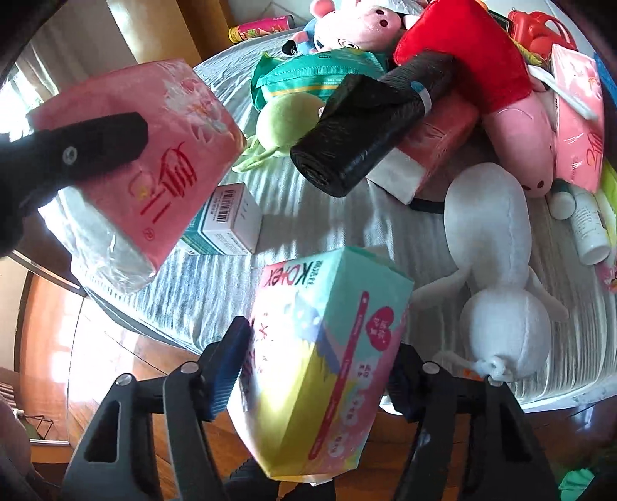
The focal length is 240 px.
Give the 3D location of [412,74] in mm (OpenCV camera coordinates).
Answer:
(56, -100, 89)

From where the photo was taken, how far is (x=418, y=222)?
0.140 metres

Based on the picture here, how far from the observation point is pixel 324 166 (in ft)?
0.274

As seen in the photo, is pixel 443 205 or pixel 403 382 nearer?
pixel 403 382

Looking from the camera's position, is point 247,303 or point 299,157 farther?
point 247,303

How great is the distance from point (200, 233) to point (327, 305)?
3.46 inches

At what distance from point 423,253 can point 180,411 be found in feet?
0.466

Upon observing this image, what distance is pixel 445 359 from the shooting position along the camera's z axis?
102 millimetres

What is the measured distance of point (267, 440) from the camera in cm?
6.2

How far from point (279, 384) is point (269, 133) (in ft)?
0.516

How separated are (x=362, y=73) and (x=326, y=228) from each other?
5.97 inches

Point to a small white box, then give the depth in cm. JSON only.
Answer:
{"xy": [228, 220], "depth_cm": 12.1}

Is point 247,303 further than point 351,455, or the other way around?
point 247,303

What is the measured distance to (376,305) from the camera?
7.7cm

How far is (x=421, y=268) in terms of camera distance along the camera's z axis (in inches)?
5.05

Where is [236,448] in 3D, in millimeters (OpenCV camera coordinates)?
(-282, 730, 676)

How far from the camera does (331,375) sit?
2.65 inches

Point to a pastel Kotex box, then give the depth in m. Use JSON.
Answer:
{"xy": [328, 339], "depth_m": 0.069}

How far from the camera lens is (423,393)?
6.4 centimetres
